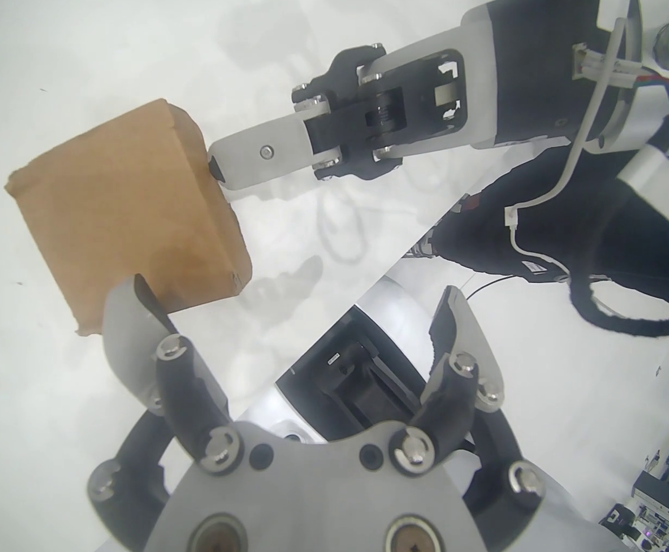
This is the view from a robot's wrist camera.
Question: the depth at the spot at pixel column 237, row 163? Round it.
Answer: The depth is 4 in.

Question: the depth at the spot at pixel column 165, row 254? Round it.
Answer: The depth is 4 in.

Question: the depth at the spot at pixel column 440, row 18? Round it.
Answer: The depth is 9 in.

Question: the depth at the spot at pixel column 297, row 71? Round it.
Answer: The depth is 8 in.

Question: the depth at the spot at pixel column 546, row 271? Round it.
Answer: The depth is 22 in.

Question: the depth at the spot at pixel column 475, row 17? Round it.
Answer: The depth is 3 in.

